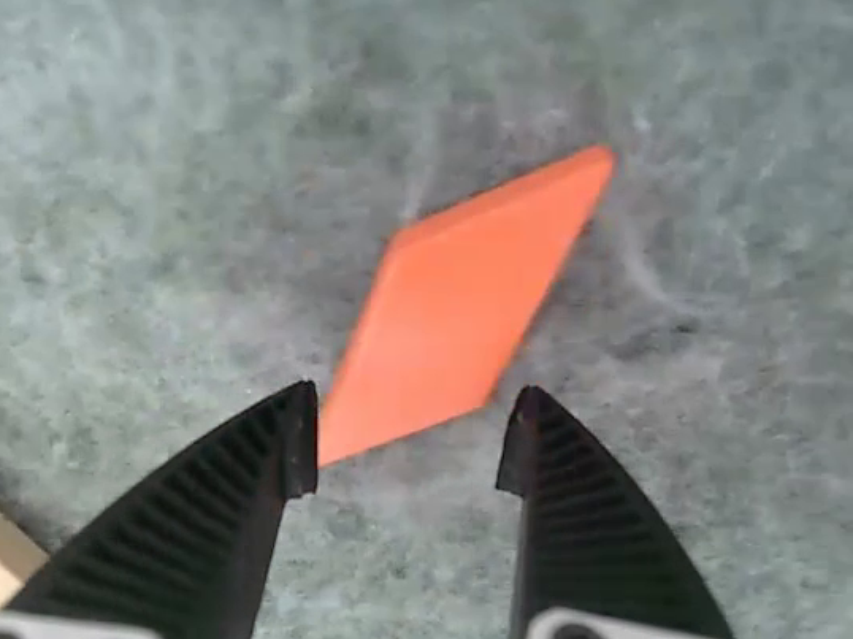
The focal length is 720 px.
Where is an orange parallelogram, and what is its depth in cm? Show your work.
Position in the image: (463, 279)
Opposite edges: (383, 261), (521, 338)
Span in pixels = √((521 − 383)² + (338 − 261)²) = 158 px
Actual span ≈ 2.8 cm
Distance from the camera = focal length × actual span ÷ span in pixels = 720 × 2.8 ÷ 158 = 12.8 cm
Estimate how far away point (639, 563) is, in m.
0.09
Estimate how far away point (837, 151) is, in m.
0.11
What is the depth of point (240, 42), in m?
0.11
